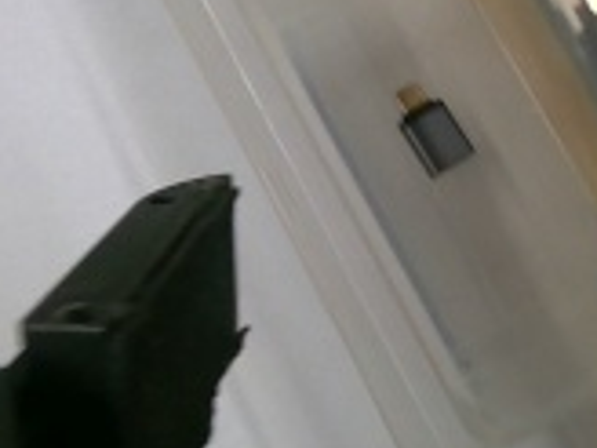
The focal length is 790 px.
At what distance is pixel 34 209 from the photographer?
0.25 m

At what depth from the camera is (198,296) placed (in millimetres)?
89

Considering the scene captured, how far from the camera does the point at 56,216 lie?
25.2 cm

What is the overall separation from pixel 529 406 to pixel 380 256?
0.04 m

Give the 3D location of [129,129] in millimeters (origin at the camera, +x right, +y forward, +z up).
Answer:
(-51, 254, 30)

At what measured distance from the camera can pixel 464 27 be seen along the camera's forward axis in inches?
9.94

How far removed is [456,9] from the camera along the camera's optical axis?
253 millimetres

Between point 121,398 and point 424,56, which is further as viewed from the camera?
point 424,56

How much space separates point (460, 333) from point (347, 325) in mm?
104

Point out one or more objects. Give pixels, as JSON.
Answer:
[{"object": "clear drawer", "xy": [442, 183]}]

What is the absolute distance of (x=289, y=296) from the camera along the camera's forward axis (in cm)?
24.6

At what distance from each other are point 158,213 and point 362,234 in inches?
2.23

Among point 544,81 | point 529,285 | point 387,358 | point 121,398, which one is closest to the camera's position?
point 121,398

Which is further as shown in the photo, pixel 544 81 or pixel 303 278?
pixel 303 278

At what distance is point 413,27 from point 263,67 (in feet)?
0.40

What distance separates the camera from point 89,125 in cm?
25.5

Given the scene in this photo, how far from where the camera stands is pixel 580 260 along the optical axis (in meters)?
0.24

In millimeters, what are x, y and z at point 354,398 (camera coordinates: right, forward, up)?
(18, 242, -52)
